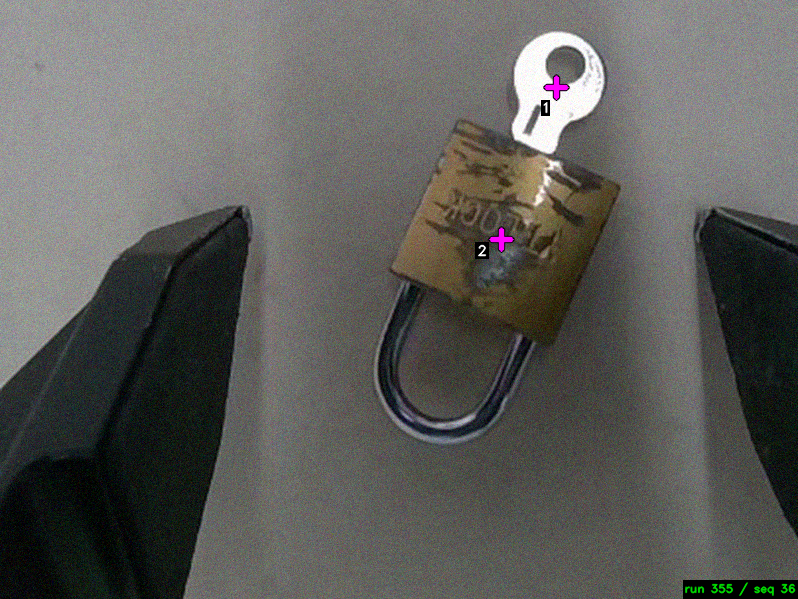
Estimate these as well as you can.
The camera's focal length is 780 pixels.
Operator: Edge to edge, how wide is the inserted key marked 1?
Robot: 11 millimetres wide.
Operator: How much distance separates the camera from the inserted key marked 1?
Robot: Around 102 millimetres.
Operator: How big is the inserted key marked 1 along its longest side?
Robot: I'd guess 16 millimetres.
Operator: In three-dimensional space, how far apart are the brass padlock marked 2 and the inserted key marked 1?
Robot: Looks like 22 millimetres.
